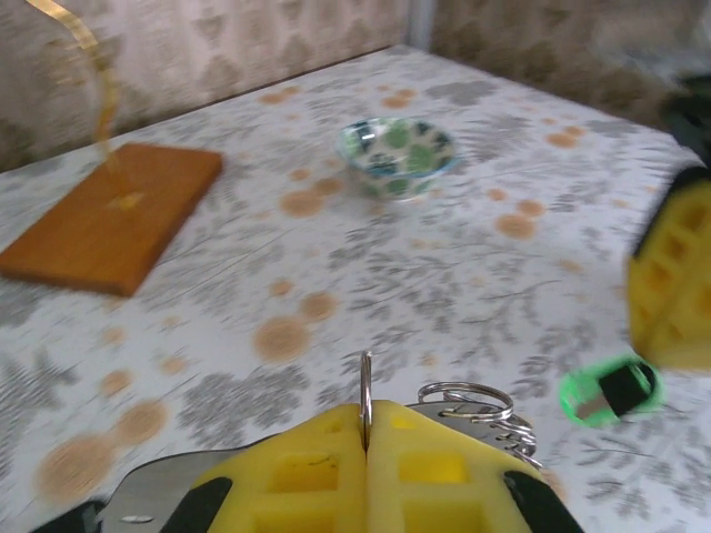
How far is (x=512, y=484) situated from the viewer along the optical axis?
0.199 ft

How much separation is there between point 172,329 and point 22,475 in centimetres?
12.2

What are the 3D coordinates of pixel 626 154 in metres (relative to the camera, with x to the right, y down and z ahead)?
(0.343, -0.145, 0.552)

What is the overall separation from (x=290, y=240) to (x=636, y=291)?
30.4cm

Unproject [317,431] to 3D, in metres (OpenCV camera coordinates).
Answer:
(-0.008, 0.030, 0.078)

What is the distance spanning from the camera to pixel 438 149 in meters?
0.465

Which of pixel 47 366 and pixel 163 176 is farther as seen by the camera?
pixel 163 176

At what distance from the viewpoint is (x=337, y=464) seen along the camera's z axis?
0.228ft

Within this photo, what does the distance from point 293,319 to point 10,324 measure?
8.54 inches

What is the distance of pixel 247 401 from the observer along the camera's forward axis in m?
0.291

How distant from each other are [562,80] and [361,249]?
1.777ft

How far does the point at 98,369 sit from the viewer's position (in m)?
0.304

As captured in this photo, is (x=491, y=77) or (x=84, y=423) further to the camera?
(x=491, y=77)

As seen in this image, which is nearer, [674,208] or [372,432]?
[372,432]

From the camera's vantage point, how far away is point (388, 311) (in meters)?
0.351

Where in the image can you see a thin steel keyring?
(366,383)

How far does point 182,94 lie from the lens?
596mm

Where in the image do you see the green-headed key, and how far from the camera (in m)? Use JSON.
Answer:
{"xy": [607, 392], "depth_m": 0.166}

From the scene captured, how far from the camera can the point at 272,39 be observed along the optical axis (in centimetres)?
65.3
